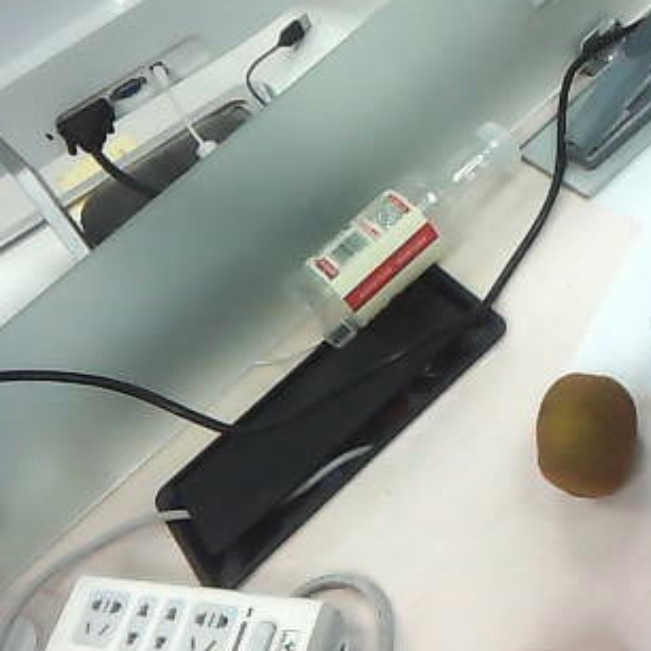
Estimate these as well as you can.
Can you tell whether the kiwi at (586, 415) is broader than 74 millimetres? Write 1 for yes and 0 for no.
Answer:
0
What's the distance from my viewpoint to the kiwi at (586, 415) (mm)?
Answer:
538 millimetres
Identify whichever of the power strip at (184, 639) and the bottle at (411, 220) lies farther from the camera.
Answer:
The bottle
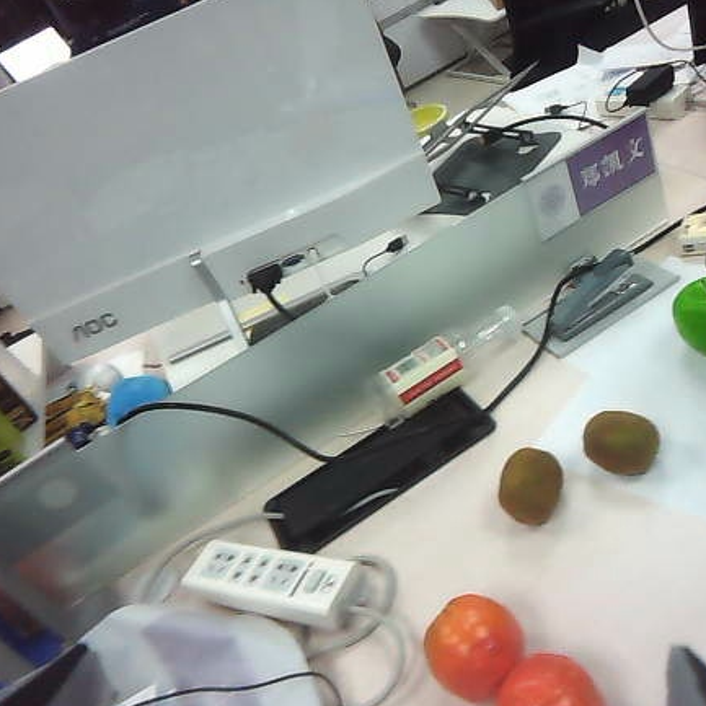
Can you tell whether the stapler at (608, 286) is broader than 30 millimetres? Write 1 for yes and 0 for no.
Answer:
1
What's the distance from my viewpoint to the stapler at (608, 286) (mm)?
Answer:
881 millimetres
